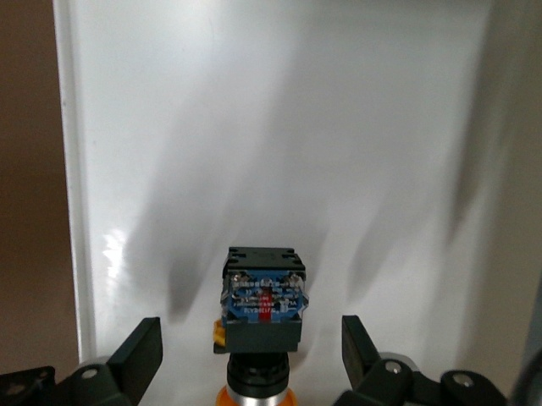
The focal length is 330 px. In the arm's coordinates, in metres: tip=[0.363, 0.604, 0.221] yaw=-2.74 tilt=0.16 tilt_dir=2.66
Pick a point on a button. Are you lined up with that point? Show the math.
Button: at (261, 300)
Spot straight below the gripper: (251, 323)
Gap right in the image ≈ 0.005 m
Gap up in the image ≈ 0.012 m
Image right, in the arm's axes = (cos(yaw), sin(yaw)) = (cos(-2.74), sin(-2.74)) = (-0.920, -0.391)
Image up, in the arm's axes = (-sin(yaw), cos(yaw)) = (0.391, -0.920)
Move = gap right × image right + gap up × image up = 0.005 × (-0.920, -0.391) + 0.012 × (0.391, -0.920) = (0.000, -0.013) m
Target = tip + move = (0.363, 0.604) + (0.000, -0.013) = (0.363, 0.591) m
Distance to move = √(0.000² + (-0.013)²) = 0.013 m
Lined up (within 0.02 m)? 0.013 < 0.02, so yes
